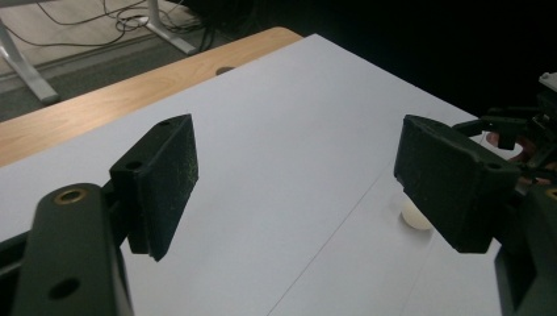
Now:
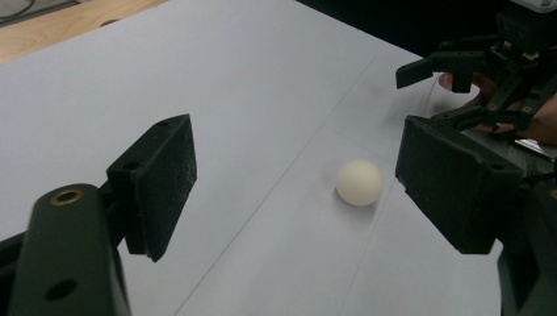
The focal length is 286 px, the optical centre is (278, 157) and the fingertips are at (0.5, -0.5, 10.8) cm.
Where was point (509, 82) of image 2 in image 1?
[546, 146]
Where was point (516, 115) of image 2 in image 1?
[552, 173]
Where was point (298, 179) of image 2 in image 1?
[372, 204]
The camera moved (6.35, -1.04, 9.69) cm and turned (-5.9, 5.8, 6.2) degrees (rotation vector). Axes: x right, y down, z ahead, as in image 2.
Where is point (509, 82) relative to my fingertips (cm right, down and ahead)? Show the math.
Same point in image 1: (546, 146)
Lens distortion: small, but there's too little parallax to triangulate reliably
Depth ≈ 25.3 cm
Right of the camera ≈ 20.7 cm
Down from the camera ≈ -6.8 cm
Offset = (right, down, depth) − fingertips = (20.7, -6.8, 25.3) − (0.5, -0.5, 10.8) = (20.2, -6.3, 14.5) cm
If I closed now, would that point be between the fingertips? no
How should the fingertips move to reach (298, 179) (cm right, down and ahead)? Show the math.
Same point in image 1: (372, 204)
Lens distortion: small
Without the rotation = (372, 204) rotated by (5.9, -5.8, -6.2) degrees = (343, 165)
Shift in x = 343 − 298 = 45 px
Pixels from centre = 343 − 278 = 65 px
Depth = (focal length × move right − pixels from centre × move ahead) / shift = (286 × 6.35 − 65 × 9.69) / 45 = (1816.1 − 629.85) / 45 = 1186.25 / 45 = 26.4 cm
Right of the camera = (x − centre x) × depth / focal length = (298 − 278) × 26.4 / 286 = 1.8 cm
Down from the camera = (y − centre y) × depth / focal length = (179 − 157) × 26.4 / 286 = 2.0 cm
Offset = (right, down, depth) − fingertips = (1.8, 2.0, 26.4) − (0.5, -0.5, 10.8) = (1.3, 2.5, 15.6) cm
If I closed now, would that point be between the fingertips? no
